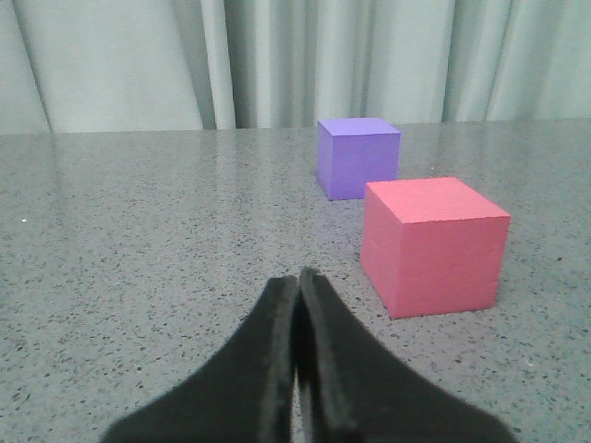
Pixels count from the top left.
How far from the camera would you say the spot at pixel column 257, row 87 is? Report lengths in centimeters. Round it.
65

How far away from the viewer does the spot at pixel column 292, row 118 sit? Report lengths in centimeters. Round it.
69

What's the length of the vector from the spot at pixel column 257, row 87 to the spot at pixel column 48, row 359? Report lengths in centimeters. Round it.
49

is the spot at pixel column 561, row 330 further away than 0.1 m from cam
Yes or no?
yes

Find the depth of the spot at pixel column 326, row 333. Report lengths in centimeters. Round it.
9

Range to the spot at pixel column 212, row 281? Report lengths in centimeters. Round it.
28

